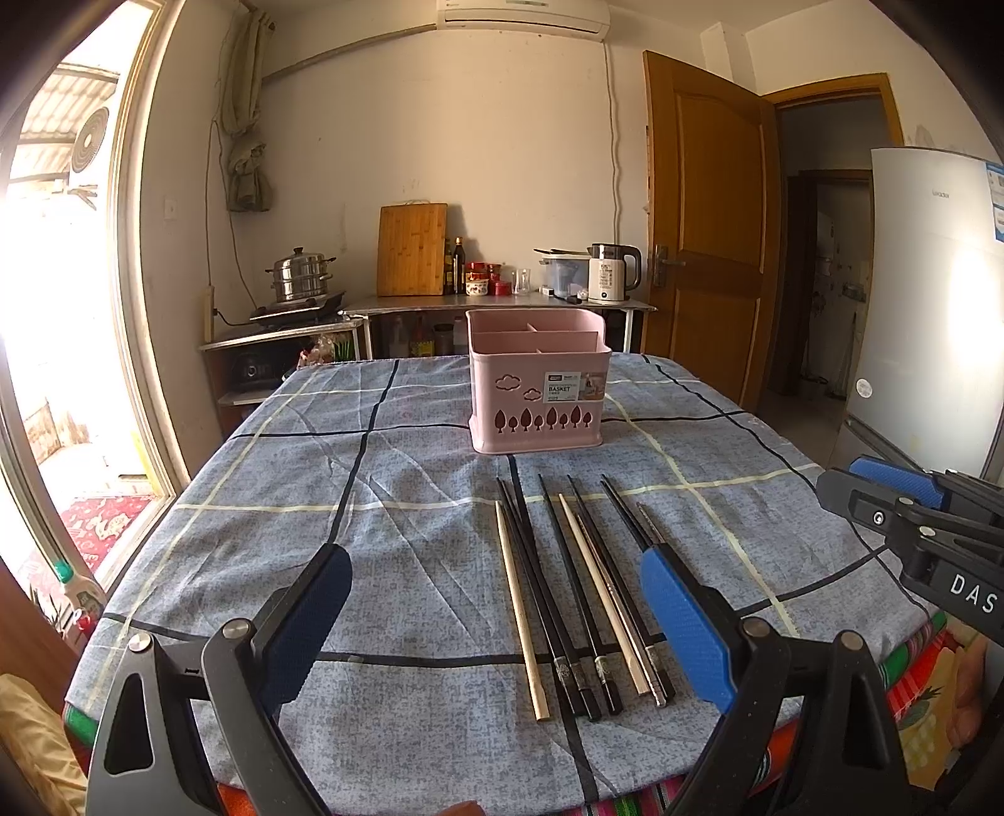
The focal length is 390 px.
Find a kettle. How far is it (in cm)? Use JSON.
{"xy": [612, 273], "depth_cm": 130.9}
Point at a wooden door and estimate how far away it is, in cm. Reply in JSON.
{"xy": [710, 226], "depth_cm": 131.5}
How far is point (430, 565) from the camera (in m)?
0.269
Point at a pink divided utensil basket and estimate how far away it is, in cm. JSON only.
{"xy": [538, 380], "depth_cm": 39.0}
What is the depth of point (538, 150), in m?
1.435
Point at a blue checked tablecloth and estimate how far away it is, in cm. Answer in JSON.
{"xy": [408, 477], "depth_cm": 36.7}
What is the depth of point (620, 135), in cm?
139.9
